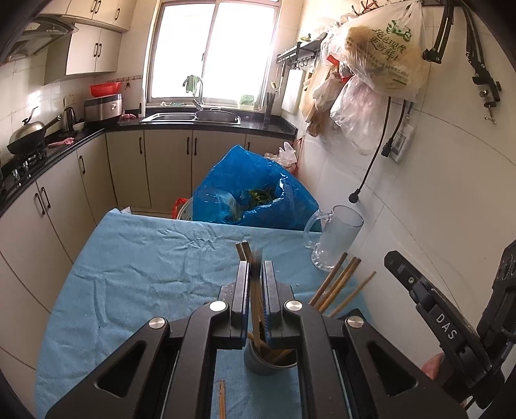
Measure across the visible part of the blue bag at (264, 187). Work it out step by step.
Physical size ≈ 39.8 cm
Edge pixels: (202, 182), (308, 192)
Apparent size = √((308 - 202)² + (192 - 182)²) = 106 px
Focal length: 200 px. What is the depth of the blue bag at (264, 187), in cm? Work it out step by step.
Depth = focal length × physical size / apparent size = 200 × 39.8 / 106 = 75.1 cm
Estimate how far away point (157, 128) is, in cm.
115.5
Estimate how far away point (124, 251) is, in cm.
39.0
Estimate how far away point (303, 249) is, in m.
0.518
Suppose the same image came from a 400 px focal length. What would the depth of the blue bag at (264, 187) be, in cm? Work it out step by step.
Depth = focal length × physical size / apparent size = 400 × 39.8 / 106 = 150.2 cm
